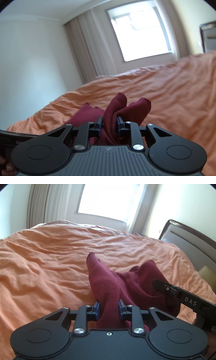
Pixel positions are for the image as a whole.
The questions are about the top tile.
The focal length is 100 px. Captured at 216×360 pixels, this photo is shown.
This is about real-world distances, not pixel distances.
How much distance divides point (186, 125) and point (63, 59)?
2.83 meters

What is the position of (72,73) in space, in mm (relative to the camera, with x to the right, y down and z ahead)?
(-1055, -581, 2707)

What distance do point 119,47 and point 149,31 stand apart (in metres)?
1.07

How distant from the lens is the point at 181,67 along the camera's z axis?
1.788 feet

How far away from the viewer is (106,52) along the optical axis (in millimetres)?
2587

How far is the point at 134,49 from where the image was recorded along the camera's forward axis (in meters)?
2.66

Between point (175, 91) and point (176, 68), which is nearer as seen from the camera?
point (175, 91)

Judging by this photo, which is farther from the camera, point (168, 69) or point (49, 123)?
point (168, 69)

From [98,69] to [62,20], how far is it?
6.876 ft

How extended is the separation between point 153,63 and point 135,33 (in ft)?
3.36

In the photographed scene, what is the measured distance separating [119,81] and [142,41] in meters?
2.47

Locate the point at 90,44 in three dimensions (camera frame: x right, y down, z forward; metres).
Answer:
(-0.533, -1.423, 2.607)

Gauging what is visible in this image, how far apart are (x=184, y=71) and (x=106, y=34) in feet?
8.40

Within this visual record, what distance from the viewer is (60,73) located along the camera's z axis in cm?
228.2

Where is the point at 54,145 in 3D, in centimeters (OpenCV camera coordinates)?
(-3.6, 3.4, 5.3)

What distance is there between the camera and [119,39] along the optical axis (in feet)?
8.30

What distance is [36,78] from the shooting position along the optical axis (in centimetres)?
159.4

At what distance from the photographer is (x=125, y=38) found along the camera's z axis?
2604mm

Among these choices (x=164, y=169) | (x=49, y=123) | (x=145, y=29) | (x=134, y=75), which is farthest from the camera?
(x=145, y=29)

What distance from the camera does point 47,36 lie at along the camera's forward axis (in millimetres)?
1856

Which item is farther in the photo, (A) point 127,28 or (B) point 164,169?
(A) point 127,28

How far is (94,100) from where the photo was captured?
22.89 inches

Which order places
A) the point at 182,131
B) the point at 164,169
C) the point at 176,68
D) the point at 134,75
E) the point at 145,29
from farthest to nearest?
the point at 145,29
the point at 134,75
the point at 176,68
the point at 182,131
the point at 164,169
